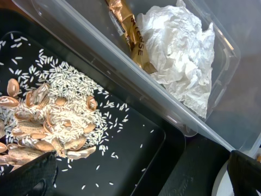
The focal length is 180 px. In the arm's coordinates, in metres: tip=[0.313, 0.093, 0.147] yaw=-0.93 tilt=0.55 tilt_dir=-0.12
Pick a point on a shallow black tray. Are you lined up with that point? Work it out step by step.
Shallow black tray: pixel (133, 142)
Spot straight below the gripper: (97, 115)
Error right in the image ~ 0.052 m
Error up in the image ~ -0.044 m
Image right, in the arm's axes = (cos(yaw), sin(yaw)) = (cos(-0.93), sin(-0.93)) = (0.598, -0.802)
Image up, in the arm's axes = (-sin(yaw), cos(yaw)) = (0.802, 0.598)
Move = error right * image right + error up * image up = 0.052 * (0.598, -0.802) + (-0.044) * (0.802, 0.598) = (-0.004, -0.068) m
Goal = tip + move = (0.313, 0.093) + (-0.004, -0.068) = (0.309, 0.025) m
Length of the move = sqrt((-0.004)**2 + (-0.068)**2) = 0.068 m
Lined up (within 0.02 m)? 0.068 >= 0.02, so no
